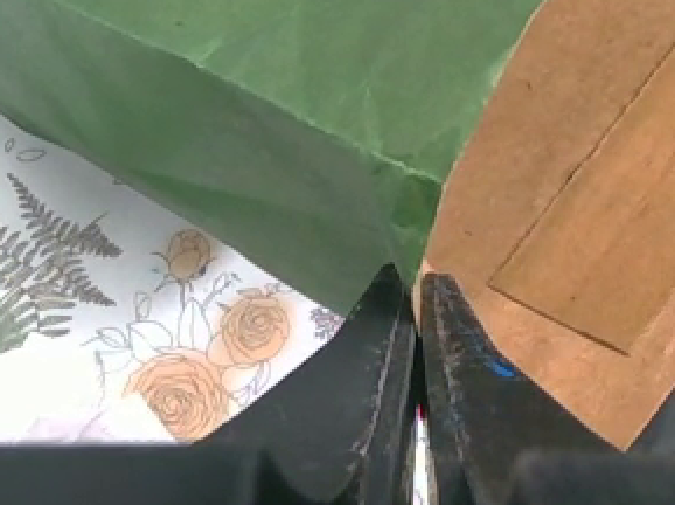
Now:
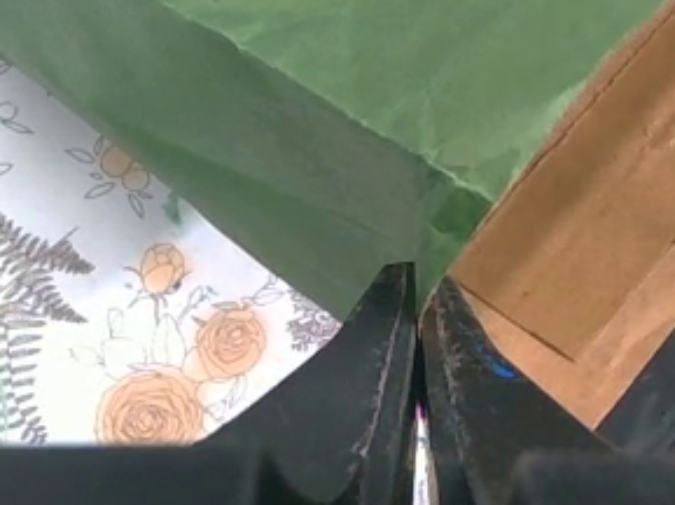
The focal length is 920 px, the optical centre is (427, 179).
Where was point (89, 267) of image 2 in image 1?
[118, 251]
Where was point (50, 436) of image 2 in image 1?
[77, 416]
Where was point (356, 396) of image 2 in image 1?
on the gripper
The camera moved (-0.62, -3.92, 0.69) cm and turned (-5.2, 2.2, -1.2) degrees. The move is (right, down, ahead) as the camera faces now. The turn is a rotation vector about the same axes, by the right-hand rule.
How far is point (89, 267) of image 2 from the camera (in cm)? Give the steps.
Same point in image 1: (118, 251)
Lens distortion: small
Corrected for the turn = (118, 251) rotated by (5.2, -2.2, 1.2) degrees = (78, 161)
Shift in y = 161 - 267 = -106 px
Pixels from centre = 161 - 179 = -18 px
Depth = (focal length · move down - pixels from centre · move ahead) / shift = (920 · (-3.92) - (-18) · 0.69) / (-106) = (-3606.4 - (-12.42)) / (-106) = -3593.98 / (-106) = 33.9 cm
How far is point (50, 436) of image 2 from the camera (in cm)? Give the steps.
Same point in image 1: (77, 416)
Lens distortion: small
Corrected for the turn = (77, 416) rotated by (5.2, -2.2, 1.2) degrees = (39, 324)
Shift in y = 324 - 436 = -112 px
Pixels from centre = 324 - 179 = 145 px
Depth = (focal length · move down - pixels from centre · move ahead) / shift = (920 · (-3.92) - 145 · 0.69) / (-112) = (-3606.4 - 100.05) / (-112) = -3706.45 / (-112) = 33.1 cm
